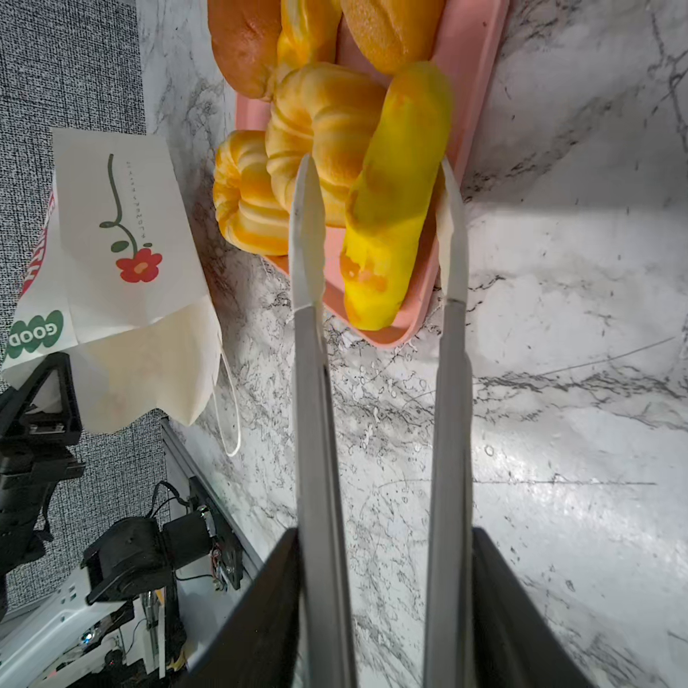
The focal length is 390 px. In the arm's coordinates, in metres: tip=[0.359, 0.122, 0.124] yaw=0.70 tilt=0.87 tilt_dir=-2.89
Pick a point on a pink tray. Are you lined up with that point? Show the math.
Pink tray: at (471, 24)
Spot straight below the gripper: (569, 426)
Gap right in the picture ≈ -0.052 m
Gap up in the picture ≈ 0.174 m
Picture right, in the arm's axes = (cos(yaw), sin(yaw)) = (cos(0.70), sin(0.70)) = (0.765, 0.644)
Picture up, in the arm's axes = (-sin(yaw), cos(yaw)) = (-0.644, 0.765)
Move = gap right × picture right + gap up × picture up = -0.052 × (0.765, 0.644) + 0.174 × (-0.644, 0.765) = (-0.152, 0.100) m
Goal = tip + move = (0.359, 0.122) + (-0.152, 0.100) = (0.207, 0.222) m
Length of the move = √((-0.152)² + 0.100²) = 0.182 m
Lined up (within 0.02 m)? 0.182 ≥ 0.02, so no
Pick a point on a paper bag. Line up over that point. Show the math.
Paper bag: at (116, 304)
Spot straight below the gripper: (569, 426)
Gap right in the picture ≈ -0.338 m
Gap up in the picture ≈ 0.041 m
Picture right, in the arm's axes = (cos(yaw), sin(yaw)) = (cos(0.70), sin(0.70)) = (0.765, 0.644)
Picture up, in the arm's axes = (-sin(yaw), cos(yaw)) = (-0.644, 0.765)
Move = gap right × picture right + gap up × picture up = -0.338 × (0.765, 0.644) + 0.041 × (-0.644, 0.765) = (-0.285, -0.186) m
Goal = tip + move = (0.359, 0.122) + (-0.285, -0.186) = (0.074, -0.064) m
Length of the move = √((-0.285)² + (-0.186)²) = 0.340 m
Lined up to begin with (within 0.02 m)? 0.340 ≥ 0.02, so no
